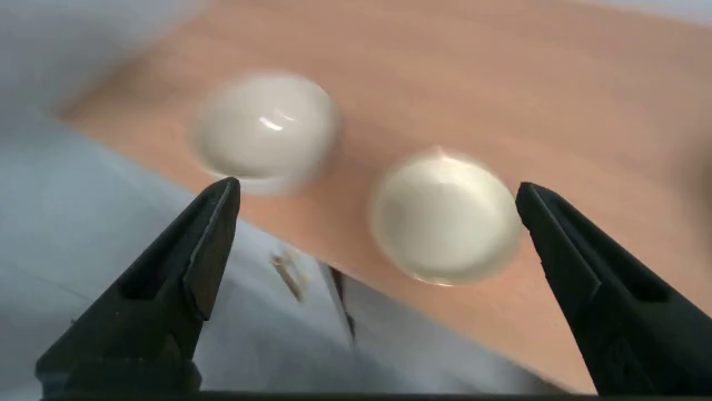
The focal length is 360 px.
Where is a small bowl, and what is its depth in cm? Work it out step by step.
Position in the image: (443, 216)
Edge pixels: (393, 168), (496, 271)
Apparent size = sqrt((496 - 393)**2 + (271 - 168)**2) = 146 px
Real size ~ 14.8 cm
Depth = focal length * real size / apparent size = 360 * 14.8 / 146 = 36.5 cm
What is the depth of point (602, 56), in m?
0.489
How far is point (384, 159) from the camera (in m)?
0.425
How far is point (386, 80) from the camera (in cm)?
48.8
